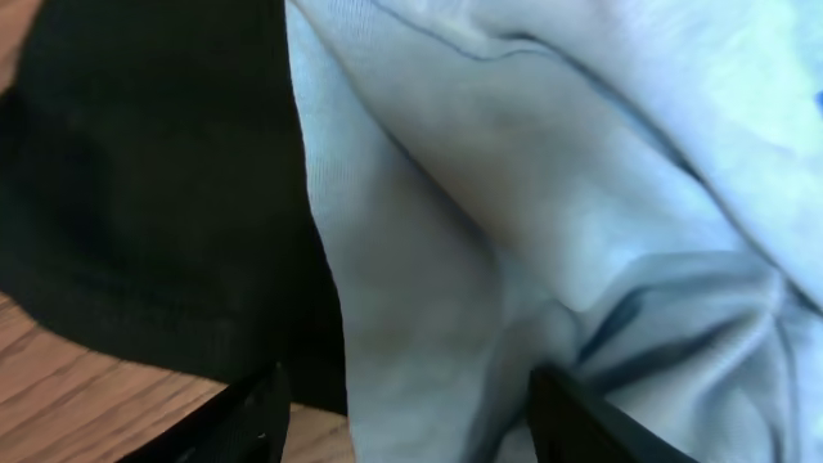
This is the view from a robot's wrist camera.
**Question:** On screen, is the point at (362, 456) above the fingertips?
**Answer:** No.

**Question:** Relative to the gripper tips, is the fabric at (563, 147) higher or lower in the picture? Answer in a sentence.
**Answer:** In the picture, the fabric at (563, 147) appears higher than the gripper tips.

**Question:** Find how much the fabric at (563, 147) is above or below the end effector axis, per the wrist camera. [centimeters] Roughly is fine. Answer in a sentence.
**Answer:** Go 5 cm up.

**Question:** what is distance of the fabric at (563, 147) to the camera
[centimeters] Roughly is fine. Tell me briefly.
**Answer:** About 10 cm from the camera.

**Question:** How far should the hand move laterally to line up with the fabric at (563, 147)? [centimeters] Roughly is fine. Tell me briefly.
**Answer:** Something like 4 cm to the right.

